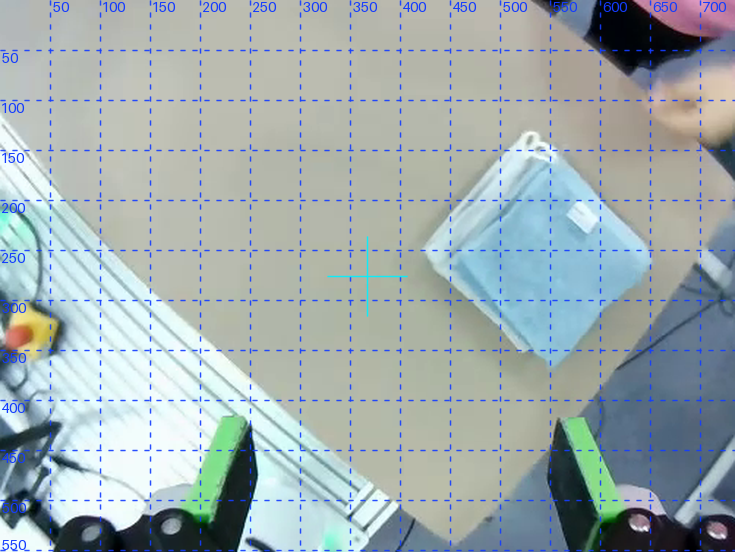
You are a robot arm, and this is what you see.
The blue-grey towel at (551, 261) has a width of 20 cm.
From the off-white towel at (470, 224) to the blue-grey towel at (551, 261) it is 10 cm.
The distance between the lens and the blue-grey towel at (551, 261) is 58 cm.
